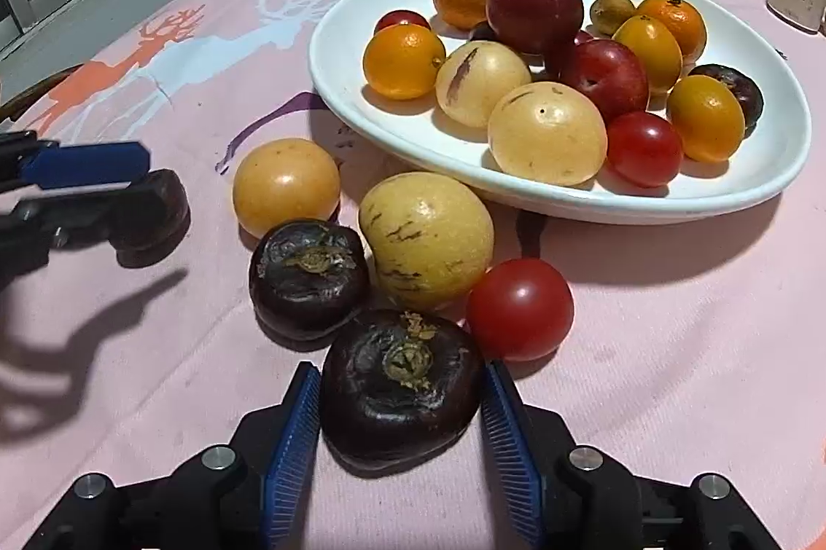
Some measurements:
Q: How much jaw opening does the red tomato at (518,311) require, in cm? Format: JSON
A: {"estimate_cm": 3.0}
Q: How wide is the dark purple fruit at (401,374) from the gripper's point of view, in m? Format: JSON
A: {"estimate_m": 0.041}
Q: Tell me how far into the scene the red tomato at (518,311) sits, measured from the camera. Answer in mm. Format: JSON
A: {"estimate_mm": 116}
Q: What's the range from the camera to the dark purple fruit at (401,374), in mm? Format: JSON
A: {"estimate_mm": 112}
